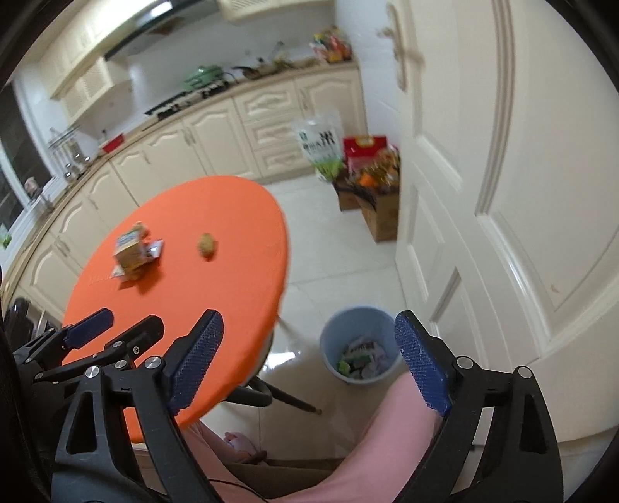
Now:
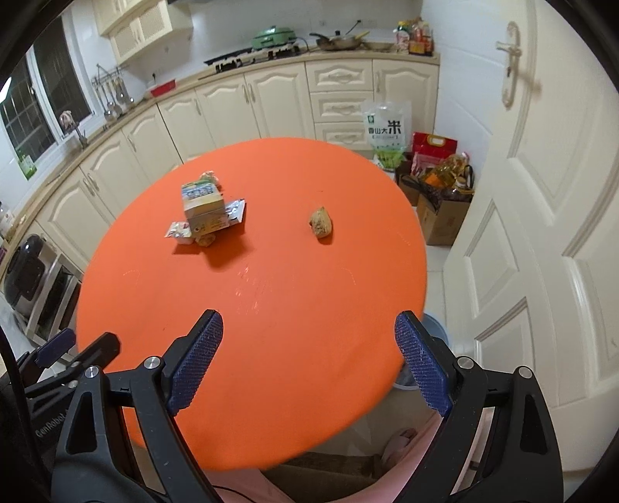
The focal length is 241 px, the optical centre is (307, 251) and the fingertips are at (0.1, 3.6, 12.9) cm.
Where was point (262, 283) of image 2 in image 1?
[169, 300]
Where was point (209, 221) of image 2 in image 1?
[131, 260]
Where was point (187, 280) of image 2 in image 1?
[126, 307]
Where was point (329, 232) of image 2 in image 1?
[210, 251]
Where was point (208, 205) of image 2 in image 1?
[128, 249]
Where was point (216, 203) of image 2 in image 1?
[133, 246]
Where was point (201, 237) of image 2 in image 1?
[131, 273]
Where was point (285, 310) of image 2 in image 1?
[181, 316]
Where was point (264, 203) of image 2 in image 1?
[174, 239]
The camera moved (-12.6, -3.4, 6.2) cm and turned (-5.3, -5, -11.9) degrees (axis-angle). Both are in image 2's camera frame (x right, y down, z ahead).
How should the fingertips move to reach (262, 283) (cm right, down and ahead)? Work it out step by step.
In image 1: (169, 300)
Lens distortion: too large to triangulate
Depth by eye ≈ 24.7 cm
Right of the camera = (x - centre x) · depth / focal length = (262 - 307) · 24.7 / 241 = -4.6 cm
Down from the camera = (y - centre y) · depth / focal length = (283 - 251) · 24.7 / 241 = 3.3 cm
From the fingertips = (right, down, depth) - fingertips = (-4.6, 3.3, 24.7) - (0.1, 3.6, 12.9) = (-4.7, -0.3, 11.8) cm
Would closing now pinch that exact spot? no
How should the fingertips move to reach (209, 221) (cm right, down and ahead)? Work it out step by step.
In image 1: (131, 260)
Lens distortion: too large to triangulate
Depth by eye ≈ 25.7 cm
Right of the camera ≈ -11.1 cm
Down from the camera ≈ -3.5 cm
From the fingertips = (right, down, depth) - fingertips = (-11.1, -3.5, 25.7) - (0.1, 3.6, 12.9) = (-11.2, -7.1, 12.8) cm
Would closing now pinch that exact spot? no
